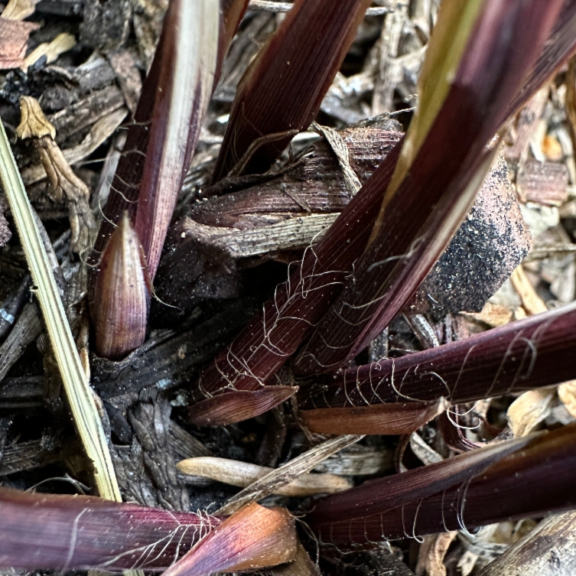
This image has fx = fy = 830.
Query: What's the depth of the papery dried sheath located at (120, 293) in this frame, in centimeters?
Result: Approx. 5.7 centimeters.
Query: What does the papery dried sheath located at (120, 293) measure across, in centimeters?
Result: Approx. 0.4 centimeters.
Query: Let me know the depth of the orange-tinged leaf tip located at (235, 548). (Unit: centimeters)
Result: Approx. 5.4 centimeters.
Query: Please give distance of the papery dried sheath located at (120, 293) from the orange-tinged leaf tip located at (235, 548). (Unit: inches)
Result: Approx. 0.7 inches.
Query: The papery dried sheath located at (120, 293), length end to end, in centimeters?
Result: Approx. 1.0 centimeters.
